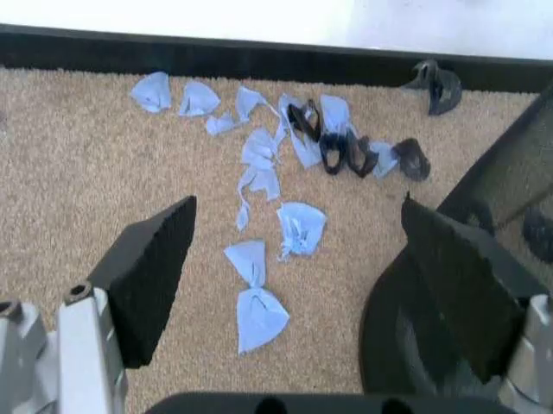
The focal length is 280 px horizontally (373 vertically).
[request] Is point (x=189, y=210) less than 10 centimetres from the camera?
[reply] no
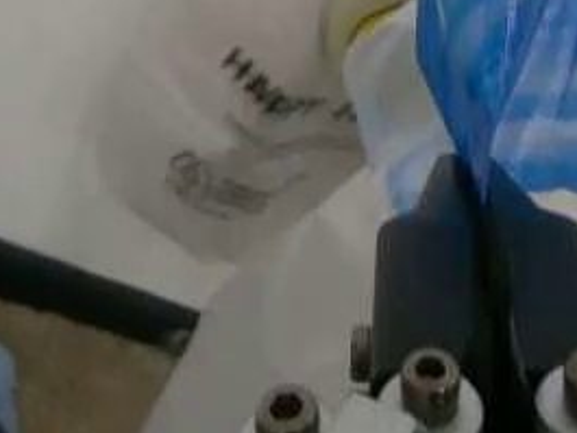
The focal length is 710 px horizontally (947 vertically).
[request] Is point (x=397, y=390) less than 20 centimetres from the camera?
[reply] yes
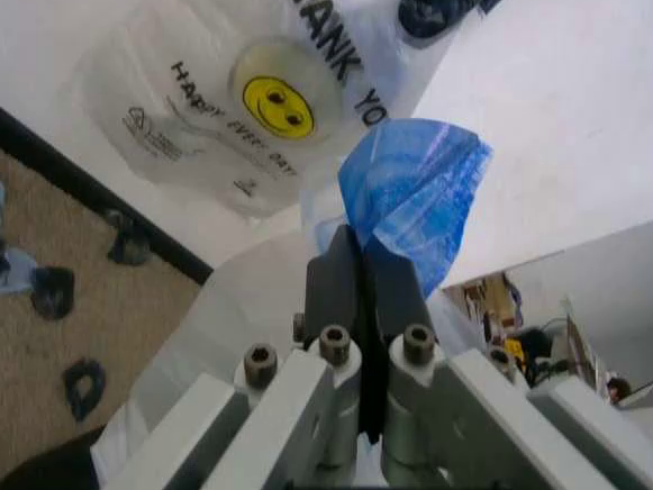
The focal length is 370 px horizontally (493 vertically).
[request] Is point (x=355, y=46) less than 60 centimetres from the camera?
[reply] yes
